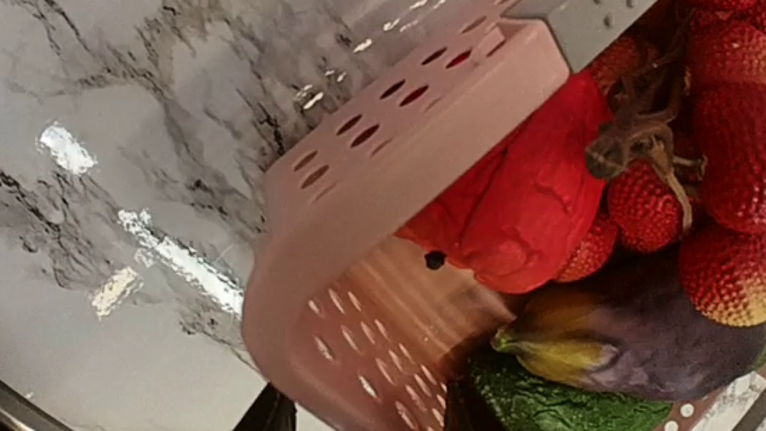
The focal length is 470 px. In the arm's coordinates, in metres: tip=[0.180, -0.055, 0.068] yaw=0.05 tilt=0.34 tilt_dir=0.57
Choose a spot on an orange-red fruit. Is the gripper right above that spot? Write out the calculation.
Orange-red fruit: at (749, 123)
Spot straight below the gripper: (369, 400)
Error right in the image ~ 0.094 m
Error up in the image ~ 0.057 m
Image right, in the arm's axes = (cos(yaw), sin(yaw)) = (cos(0.05), sin(0.05)) = (0.999, 0.050)
Image up, in the arm's axes = (-sin(yaw), cos(yaw)) = (-0.050, 0.999)
Move = error right * image right + error up * image up = 0.094 * (0.999, 0.050) + 0.057 * (-0.050, 0.999) = (0.091, 0.062) m
Target = tip + move = (0.180, -0.055) + (0.091, 0.062) = (0.271, 0.007) m
Distance to move = sqrt(0.091**2 + 0.062**2) = 0.110 m
Lined up (within 0.02 m)? 0.110 >= 0.02, so no
